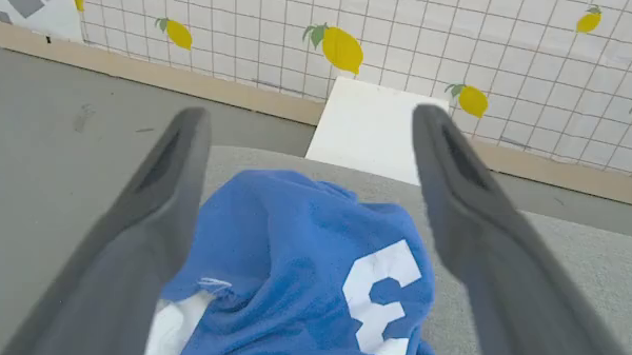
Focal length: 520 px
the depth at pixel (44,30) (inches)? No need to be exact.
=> 43 inches
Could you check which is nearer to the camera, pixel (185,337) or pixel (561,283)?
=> Pixel (561,283)
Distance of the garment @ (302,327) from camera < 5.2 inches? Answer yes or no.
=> No
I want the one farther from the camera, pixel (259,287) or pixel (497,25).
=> Pixel (497,25)
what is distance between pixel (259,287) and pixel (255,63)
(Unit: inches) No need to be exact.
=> 29 inches
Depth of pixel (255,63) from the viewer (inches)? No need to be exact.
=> 40 inches
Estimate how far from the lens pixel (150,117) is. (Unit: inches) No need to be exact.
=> 42 inches
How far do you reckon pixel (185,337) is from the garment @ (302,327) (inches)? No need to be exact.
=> 3 inches
